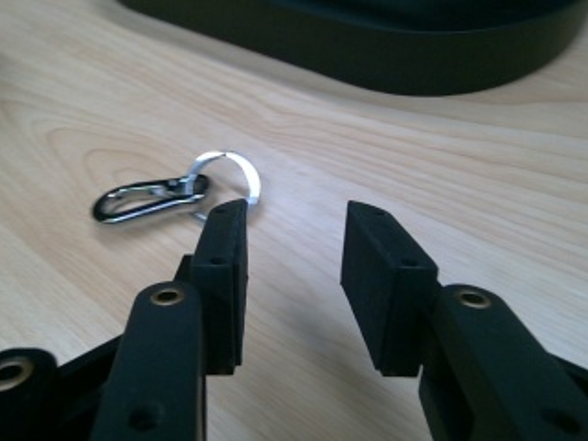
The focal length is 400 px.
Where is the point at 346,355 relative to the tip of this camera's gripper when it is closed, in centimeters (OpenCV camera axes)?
(1.5, 3.4, 0.8)

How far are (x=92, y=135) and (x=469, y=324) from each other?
178mm

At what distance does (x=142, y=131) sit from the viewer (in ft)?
0.588

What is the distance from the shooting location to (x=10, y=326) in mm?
134

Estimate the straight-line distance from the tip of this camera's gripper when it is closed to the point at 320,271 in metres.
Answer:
0.027

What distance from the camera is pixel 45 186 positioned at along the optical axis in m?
0.168

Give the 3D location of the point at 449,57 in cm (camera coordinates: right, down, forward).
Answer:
(5.9, -6.2, 15.6)

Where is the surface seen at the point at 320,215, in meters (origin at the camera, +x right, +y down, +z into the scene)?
(0.009, -0.002, 0.148)

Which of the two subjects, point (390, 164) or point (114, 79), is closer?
point (390, 164)

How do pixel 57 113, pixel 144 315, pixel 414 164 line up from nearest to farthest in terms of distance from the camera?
pixel 144 315
pixel 414 164
pixel 57 113

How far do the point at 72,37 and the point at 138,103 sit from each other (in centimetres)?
8.4

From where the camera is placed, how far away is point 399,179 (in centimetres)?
15.3

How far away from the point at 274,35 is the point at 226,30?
31mm

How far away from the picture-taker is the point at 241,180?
0.521ft

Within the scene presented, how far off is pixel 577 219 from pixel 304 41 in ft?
0.411

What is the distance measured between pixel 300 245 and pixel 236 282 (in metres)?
0.069

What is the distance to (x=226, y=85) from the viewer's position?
0.623ft

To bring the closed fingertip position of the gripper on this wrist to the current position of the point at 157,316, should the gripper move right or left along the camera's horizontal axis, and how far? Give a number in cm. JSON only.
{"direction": "left", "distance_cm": 2.2}

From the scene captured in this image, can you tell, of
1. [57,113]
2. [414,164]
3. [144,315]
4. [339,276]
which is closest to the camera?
[144,315]

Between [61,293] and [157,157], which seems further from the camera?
[157,157]

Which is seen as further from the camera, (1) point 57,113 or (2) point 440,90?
(1) point 57,113

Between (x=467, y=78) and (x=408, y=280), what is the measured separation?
0.403ft

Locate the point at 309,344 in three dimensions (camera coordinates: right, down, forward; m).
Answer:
(0.005, 0.038, 0.124)

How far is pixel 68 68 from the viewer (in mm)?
210

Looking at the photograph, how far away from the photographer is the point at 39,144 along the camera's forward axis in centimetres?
18.2

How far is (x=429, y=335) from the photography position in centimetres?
7.5

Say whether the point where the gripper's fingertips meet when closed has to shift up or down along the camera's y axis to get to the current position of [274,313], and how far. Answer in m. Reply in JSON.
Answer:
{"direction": "down", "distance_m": 0.024}
